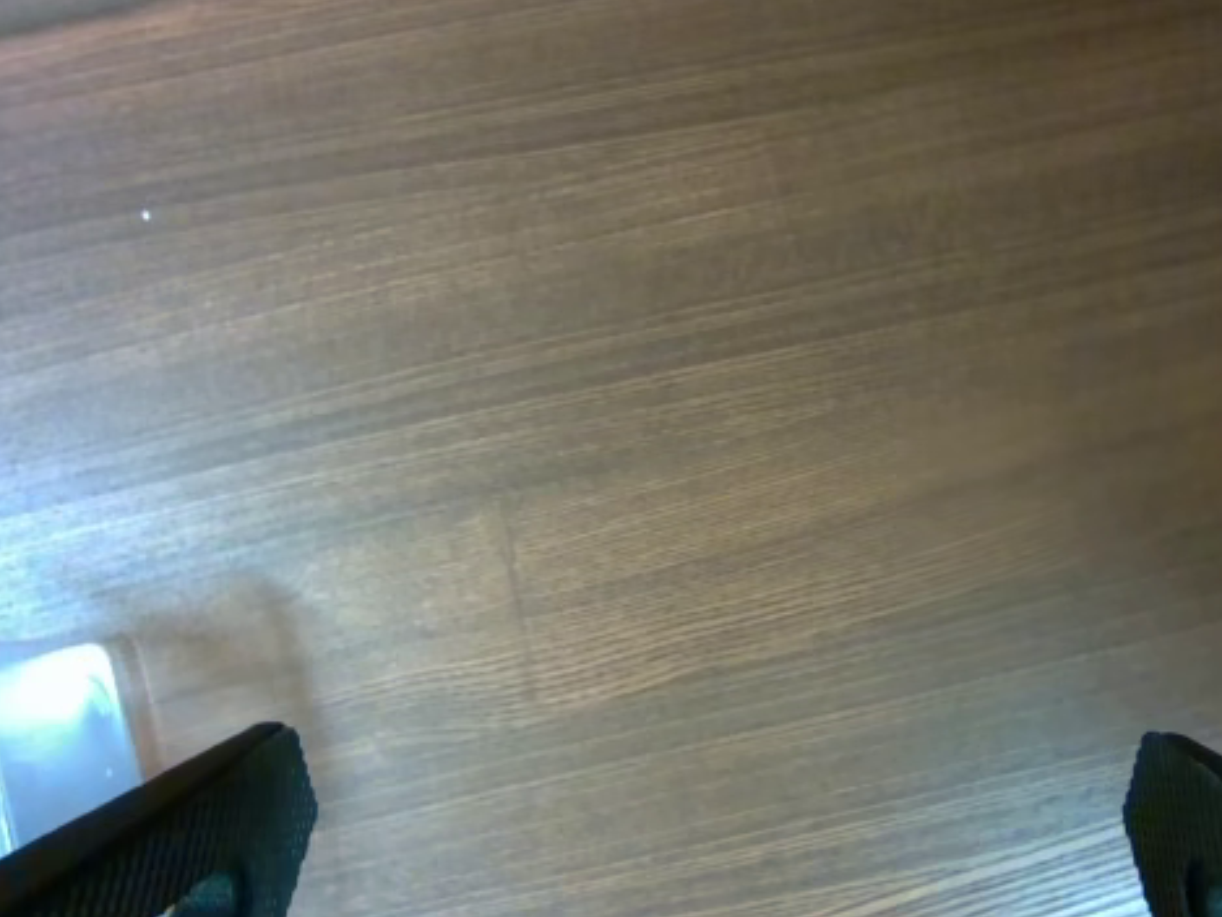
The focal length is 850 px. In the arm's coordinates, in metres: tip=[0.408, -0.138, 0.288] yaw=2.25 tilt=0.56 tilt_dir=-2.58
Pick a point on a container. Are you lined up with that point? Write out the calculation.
Container: pixel (27, 759)
Going straight down, the gripper lands at: (676, 616)
Gap right in the picture ≈ -0.285 m
Gap up in the picture ≈ -0.064 m
Picture right, in the arm's axes = (cos(yaw), sin(yaw)) = (cos(2.25), sin(2.25)) = (-0.628, 0.778)
Picture up, in the arm's axes = (-sin(yaw), cos(yaw)) = (-0.778, -0.628)
Move = gap right * picture right + gap up * picture up = -0.285 * (-0.628, 0.778) + (-0.064) * (-0.778, -0.628) = (0.229, -0.182) m
Goal = tip + move = (0.408, -0.138) + (0.229, -0.182) = (0.637, -0.320) m
Length of the move = sqrt(0.229^2 + (-0.182)^2) = 0.293 m
Lined up (within 0.02 m)? 0.293 >= 0.02, so no
